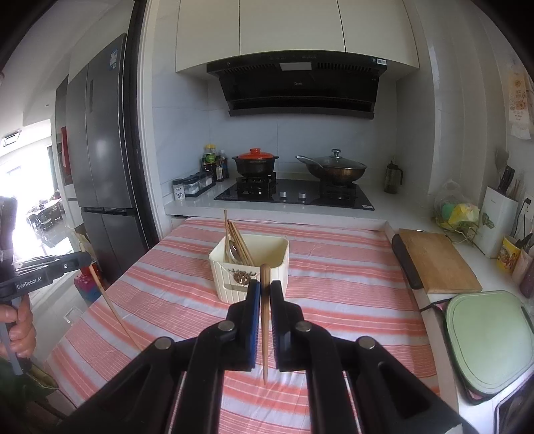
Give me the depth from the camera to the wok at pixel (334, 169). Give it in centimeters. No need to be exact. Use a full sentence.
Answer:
The depth of the wok at pixel (334, 169) is 85 cm.
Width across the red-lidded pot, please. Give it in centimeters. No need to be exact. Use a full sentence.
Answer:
The breadth of the red-lidded pot is about 20 cm.
